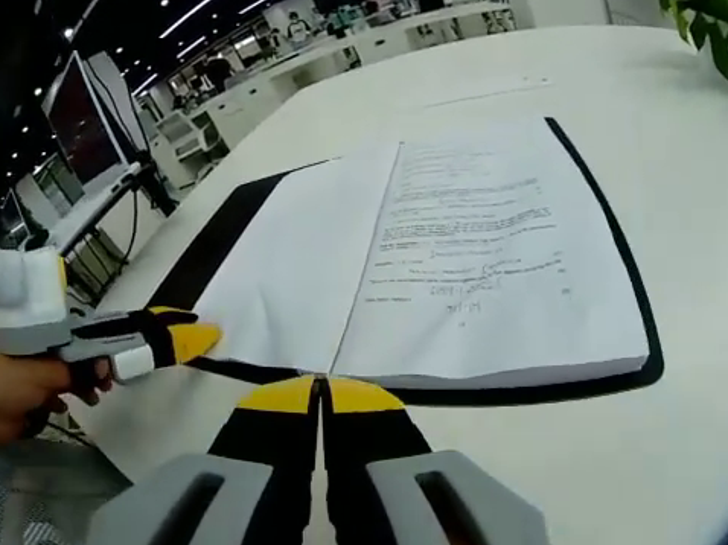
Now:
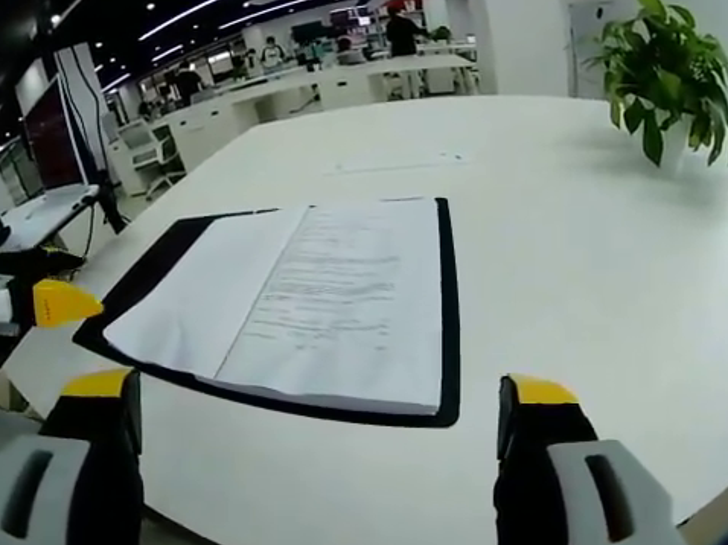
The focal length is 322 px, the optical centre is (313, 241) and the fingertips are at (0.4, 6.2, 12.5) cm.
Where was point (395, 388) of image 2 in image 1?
[596, 343]
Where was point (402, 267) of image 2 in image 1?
[547, 189]
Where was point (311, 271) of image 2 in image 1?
[435, 208]
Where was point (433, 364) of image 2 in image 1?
[630, 301]
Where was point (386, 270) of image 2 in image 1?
[528, 194]
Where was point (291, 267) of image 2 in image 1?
[407, 206]
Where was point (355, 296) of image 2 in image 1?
[504, 229]
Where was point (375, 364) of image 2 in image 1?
[566, 313]
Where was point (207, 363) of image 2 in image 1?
[316, 351]
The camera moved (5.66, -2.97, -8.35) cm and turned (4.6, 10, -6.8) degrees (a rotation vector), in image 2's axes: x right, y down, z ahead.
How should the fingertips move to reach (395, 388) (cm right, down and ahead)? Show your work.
Same point in image 1: (596, 343)
Lens distortion: too large to triangulate
Estimated depth: about 20.7 cm
Right of the camera: about 5.8 cm
Down from the camera: about 10.5 cm
Offset = (right, down, depth) - fingertips = (5.8, 10.5, 20.7) - (0.4, 6.2, 12.5) = (5.4, 4.3, 8.2) cm
Between the fingers? no
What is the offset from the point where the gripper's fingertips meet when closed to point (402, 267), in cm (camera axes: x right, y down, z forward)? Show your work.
Same point in image 1: (547, 189)
Lens distortion: too large to triangulate
Estimated depth: about 31.6 cm
Right of the camera: about 9.0 cm
Down from the camera: about 2.6 cm
Offset = (right, down, depth) - fingertips = (9.0, 2.6, 31.6) - (0.4, 6.2, 12.5) = (8.6, -3.6, 19.1) cm
Between the fingers? no
